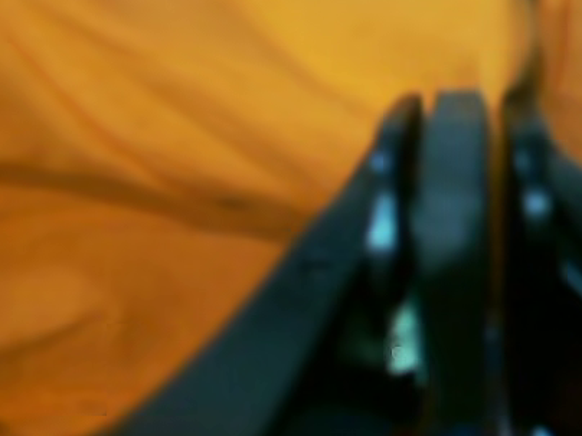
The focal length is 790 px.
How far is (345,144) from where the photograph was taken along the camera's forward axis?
0.484 ft

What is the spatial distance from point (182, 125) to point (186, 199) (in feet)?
0.045

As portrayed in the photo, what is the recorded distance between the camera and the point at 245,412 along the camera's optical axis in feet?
0.222

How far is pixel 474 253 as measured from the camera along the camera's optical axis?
8.9 centimetres

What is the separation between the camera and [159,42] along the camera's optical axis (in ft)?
0.513

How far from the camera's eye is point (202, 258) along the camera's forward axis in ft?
0.512

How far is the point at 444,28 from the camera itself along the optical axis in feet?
0.465

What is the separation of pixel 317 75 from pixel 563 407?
85mm

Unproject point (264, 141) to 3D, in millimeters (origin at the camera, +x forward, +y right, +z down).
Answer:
(149, -4, -14)

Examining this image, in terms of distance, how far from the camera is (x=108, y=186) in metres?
0.157

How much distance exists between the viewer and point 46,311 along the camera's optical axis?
0.154m

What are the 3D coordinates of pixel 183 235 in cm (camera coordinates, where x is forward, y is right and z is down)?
(15.8, -1.9, 0.3)

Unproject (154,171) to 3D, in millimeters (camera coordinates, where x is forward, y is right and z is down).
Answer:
(154, -23, -9)

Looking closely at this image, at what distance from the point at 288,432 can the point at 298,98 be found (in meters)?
0.093

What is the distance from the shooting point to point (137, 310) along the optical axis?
0.505ft
